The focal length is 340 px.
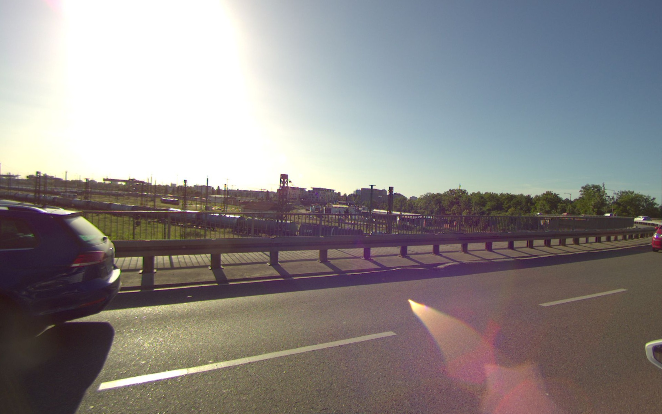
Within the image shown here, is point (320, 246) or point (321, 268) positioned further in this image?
point (320, 246)

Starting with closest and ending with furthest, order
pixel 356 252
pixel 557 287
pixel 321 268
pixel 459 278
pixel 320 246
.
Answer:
pixel 557 287 → pixel 459 278 → pixel 321 268 → pixel 320 246 → pixel 356 252

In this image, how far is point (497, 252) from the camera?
11.1 m

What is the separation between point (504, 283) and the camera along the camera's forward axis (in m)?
6.95

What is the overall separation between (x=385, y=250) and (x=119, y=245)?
298 inches

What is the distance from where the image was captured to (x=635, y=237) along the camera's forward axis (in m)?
18.6

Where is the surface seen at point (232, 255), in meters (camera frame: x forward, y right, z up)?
(8.42, -2.51, -1.10)

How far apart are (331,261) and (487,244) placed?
6.57 metres

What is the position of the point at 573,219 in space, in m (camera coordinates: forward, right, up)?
(22.42, 15.87, -0.66)

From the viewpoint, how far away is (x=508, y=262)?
32.2ft

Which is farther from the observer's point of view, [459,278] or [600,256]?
[600,256]

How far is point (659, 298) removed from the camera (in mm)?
5913

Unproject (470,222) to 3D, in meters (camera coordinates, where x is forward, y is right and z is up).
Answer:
(15.82, 6.40, -0.58)

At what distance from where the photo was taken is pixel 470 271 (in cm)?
812

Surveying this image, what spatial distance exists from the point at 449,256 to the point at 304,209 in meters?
4.76

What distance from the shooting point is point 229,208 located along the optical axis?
1026 centimetres

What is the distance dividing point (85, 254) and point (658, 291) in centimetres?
929

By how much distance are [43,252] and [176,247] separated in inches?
48.5

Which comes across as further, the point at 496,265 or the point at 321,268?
the point at 496,265

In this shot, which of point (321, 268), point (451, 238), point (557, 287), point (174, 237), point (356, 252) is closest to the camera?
point (174, 237)

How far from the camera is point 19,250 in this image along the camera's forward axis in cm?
332

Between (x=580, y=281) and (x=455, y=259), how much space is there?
9.85 feet

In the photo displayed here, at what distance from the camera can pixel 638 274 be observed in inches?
317
